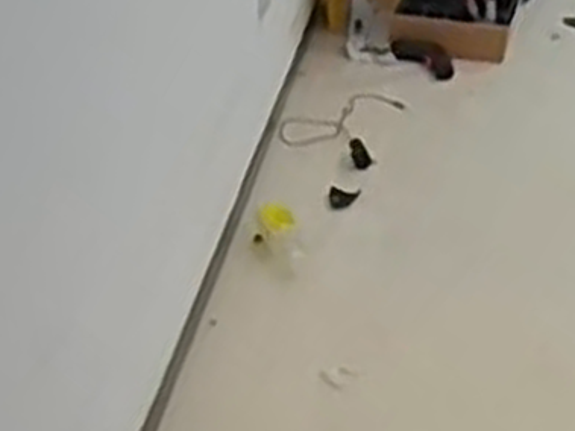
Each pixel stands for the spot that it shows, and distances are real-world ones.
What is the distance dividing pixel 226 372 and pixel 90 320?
0.321m

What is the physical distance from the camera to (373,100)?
245.4 centimetres

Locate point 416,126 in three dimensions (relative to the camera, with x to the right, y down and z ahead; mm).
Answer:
(246, -172, 2373)

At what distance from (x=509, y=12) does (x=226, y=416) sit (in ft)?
4.731

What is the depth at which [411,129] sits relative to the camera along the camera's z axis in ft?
7.740

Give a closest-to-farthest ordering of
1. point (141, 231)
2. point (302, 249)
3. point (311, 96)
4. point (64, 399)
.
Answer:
1. point (64, 399)
2. point (141, 231)
3. point (302, 249)
4. point (311, 96)

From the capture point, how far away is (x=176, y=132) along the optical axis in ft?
5.771

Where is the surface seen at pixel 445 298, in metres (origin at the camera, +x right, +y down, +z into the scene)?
(0.244, 0.132, 1.912)

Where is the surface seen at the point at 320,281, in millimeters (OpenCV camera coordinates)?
(51, 107, 1919)

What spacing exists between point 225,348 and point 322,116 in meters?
0.760

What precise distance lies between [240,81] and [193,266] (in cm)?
36.5

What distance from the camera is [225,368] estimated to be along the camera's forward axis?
5.625 feet

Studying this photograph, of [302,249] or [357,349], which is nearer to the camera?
[357,349]

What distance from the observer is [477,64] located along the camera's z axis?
8.651 feet

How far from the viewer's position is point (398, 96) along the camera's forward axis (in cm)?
250.2

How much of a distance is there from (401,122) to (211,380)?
882 millimetres

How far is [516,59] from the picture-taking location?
262.4 cm

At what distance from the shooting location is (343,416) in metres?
1.655

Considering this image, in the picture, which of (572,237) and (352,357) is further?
(572,237)

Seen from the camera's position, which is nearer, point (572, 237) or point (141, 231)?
point (141, 231)

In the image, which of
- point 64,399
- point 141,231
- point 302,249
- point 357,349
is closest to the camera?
point 64,399

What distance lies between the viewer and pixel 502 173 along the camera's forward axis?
7.121ft
